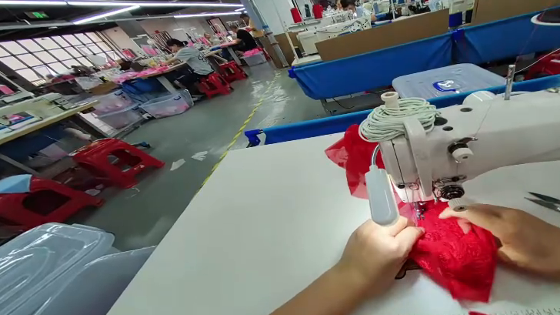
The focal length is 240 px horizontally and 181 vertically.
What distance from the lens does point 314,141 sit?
0.645 m

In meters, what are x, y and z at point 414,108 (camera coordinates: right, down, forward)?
(0.127, -0.061, 0.205)

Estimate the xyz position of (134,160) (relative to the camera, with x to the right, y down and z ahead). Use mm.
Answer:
(-1511, 3, 3226)

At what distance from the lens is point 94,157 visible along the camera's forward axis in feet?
9.731

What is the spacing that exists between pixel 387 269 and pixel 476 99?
28.8cm

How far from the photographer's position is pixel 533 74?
137.5 cm

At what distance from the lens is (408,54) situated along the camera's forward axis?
4.564 feet

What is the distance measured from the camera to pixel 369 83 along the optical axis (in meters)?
1.621

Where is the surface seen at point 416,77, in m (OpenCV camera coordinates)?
(0.691, -0.548, 1.084)

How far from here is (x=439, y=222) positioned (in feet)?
1.036

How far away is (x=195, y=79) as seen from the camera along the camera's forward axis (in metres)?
5.478

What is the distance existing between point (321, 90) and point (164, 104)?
4400 millimetres

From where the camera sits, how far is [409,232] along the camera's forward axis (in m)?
0.278

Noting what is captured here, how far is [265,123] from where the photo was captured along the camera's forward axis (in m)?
3.402
